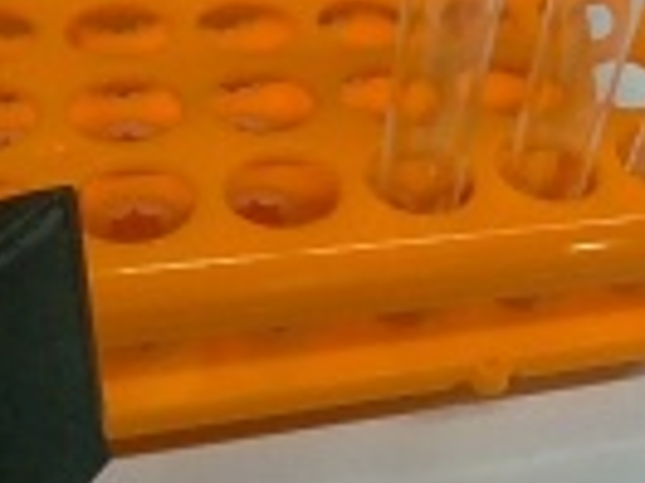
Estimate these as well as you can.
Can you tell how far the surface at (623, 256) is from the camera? ~174 millimeters
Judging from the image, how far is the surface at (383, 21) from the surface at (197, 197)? ~65 millimeters
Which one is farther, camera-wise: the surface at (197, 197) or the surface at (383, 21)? the surface at (383, 21)
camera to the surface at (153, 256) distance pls ~162 millimeters
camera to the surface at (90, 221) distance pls ~170 millimeters
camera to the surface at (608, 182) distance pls ~177 millimeters
